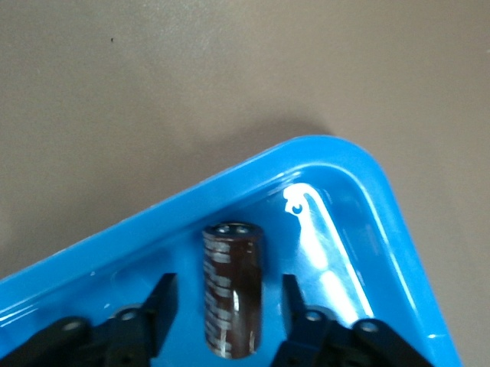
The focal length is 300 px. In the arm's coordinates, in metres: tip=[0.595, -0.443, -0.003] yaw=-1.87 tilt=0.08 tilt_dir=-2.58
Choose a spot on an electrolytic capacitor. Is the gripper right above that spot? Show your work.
Electrolytic capacitor: pixel (232, 290)
Spot straight below the gripper: (228, 298)
Gap right in the image ≈ 0.003 m
Gap up in the image ≈ 0.022 m
Image right, in the arm's axes = (cos(yaw), sin(yaw)) = (cos(-1.87), sin(-1.87)) = (-0.295, -0.956)
Image up, in the arm's axes = (-sin(yaw), cos(yaw)) = (0.956, -0.295)
Move = gap right × image right + gap up × image up = 0.003 × (-0.295, -0.956) + 0.022 × (0.956, -0.295) = (0.020, -0.009) m
Goal = tip + move = (0.595, -0.443) + (0.020, -0.009) = (0.615, -0.452) m
Distance to move = √(0.020² + (-0.009)²) = 0.022 m
Lined up (within 0.02 m)? 0.022 ≥ 0.02, so no
